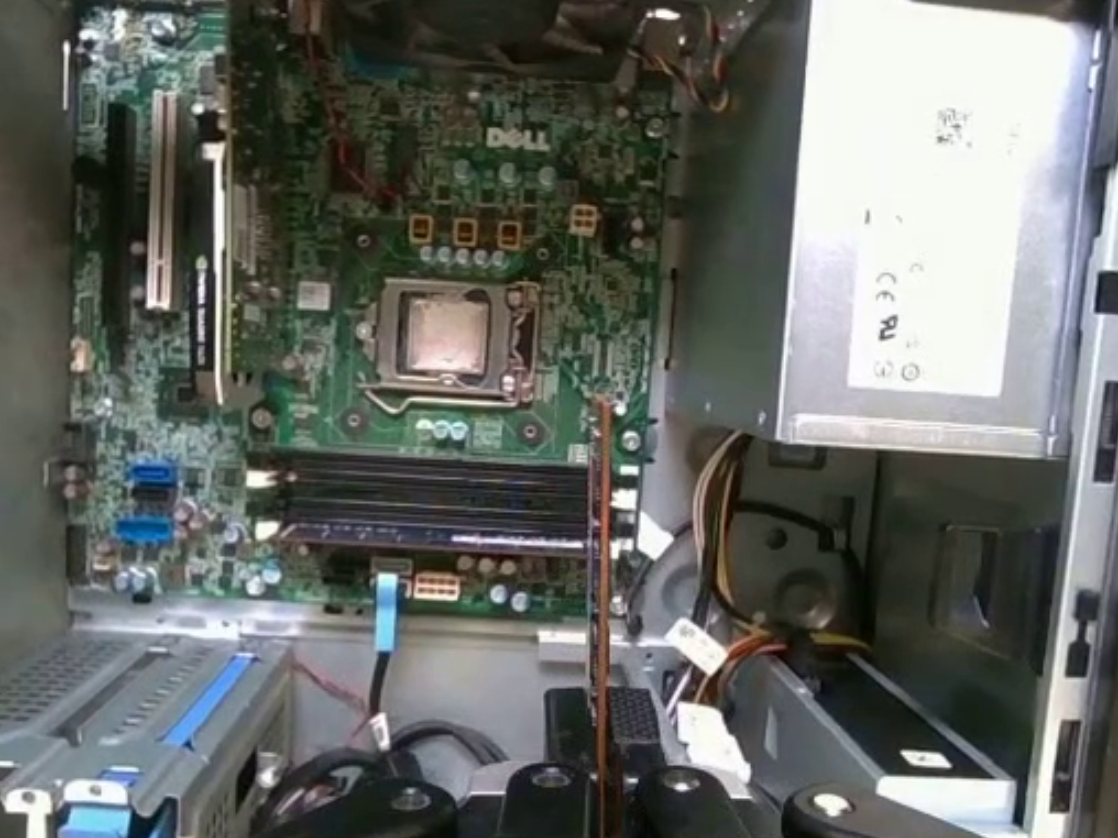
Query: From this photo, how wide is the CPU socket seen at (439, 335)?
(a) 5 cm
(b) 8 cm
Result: (a) 5 cm
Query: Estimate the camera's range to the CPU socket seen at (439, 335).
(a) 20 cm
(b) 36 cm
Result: (b) 36 cm
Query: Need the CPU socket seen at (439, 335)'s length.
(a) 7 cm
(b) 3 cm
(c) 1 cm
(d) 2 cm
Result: (a) 7 cm
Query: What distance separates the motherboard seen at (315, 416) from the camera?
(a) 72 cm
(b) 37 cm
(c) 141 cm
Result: (b) 37 cm
